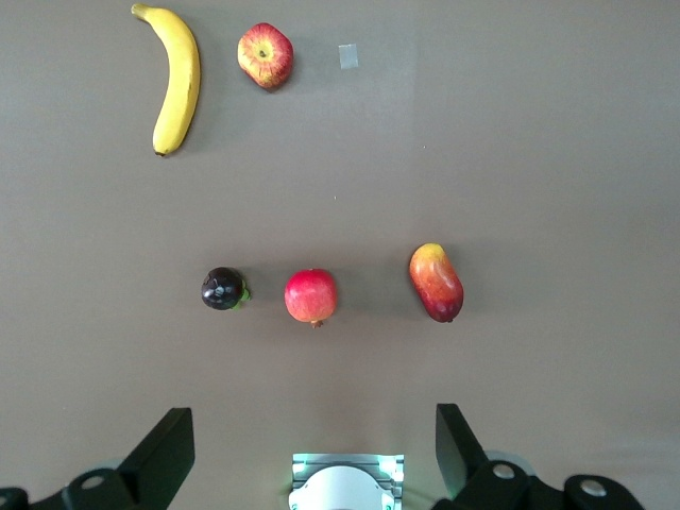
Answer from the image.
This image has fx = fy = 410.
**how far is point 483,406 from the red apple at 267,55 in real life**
63.0 centimeters

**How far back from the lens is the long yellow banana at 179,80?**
53.3 centimeters

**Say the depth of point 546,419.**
70.1 centimeters

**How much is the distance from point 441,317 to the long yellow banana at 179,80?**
48.5 centimeters

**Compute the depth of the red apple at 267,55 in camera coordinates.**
50.5 centimeters

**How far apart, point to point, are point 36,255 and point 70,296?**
7.9 centimeters

